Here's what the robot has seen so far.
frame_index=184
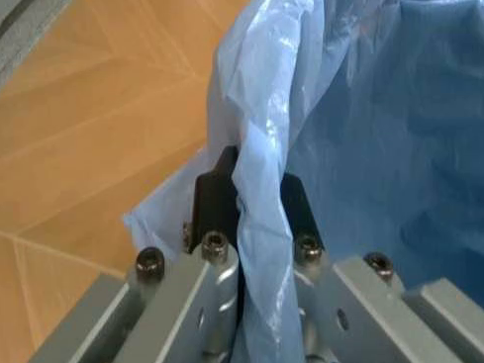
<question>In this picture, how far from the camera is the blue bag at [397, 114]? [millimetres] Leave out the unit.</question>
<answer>195</answer>
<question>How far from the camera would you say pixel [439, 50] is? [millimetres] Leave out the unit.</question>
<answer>168</answer>
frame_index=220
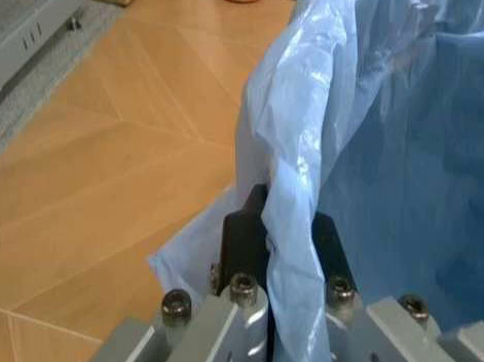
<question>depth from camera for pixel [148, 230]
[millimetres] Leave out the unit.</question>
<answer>624</answer>
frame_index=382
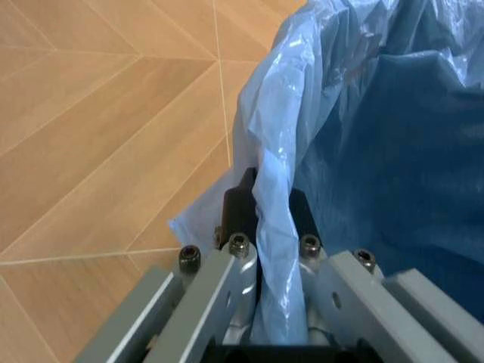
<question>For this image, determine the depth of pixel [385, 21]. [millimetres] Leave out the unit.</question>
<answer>146</answer>
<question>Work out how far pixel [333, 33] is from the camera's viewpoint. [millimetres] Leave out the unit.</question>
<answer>135</answer>
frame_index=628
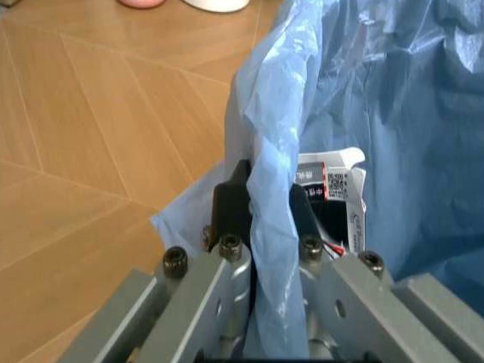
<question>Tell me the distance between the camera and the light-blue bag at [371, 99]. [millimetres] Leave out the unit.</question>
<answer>173</answer>
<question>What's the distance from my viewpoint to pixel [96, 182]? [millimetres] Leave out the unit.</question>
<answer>598</answer>
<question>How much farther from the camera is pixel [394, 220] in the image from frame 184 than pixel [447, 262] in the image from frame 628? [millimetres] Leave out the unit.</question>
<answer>32</answer>
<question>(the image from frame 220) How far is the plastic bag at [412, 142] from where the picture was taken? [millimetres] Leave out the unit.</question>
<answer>186</answer>
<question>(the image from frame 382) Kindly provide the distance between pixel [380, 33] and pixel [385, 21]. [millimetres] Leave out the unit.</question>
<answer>5</answer>
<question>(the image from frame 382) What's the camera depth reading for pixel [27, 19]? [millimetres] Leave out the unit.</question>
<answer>607</answer>
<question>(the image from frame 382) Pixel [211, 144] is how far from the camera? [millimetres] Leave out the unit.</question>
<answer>554</answer>
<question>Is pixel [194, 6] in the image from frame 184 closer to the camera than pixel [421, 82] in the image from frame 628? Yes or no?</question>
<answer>no</answer>
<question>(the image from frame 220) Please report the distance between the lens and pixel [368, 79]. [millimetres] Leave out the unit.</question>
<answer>161</answer>
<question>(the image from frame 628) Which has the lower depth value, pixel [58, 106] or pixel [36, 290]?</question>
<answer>pixel [36, 290]</answer>
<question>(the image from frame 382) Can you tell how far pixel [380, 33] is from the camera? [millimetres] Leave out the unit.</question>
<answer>149</answer>
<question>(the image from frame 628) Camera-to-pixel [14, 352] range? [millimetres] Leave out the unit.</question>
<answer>421</answer>
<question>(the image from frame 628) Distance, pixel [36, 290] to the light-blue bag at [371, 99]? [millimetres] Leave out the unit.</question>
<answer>561</answer>
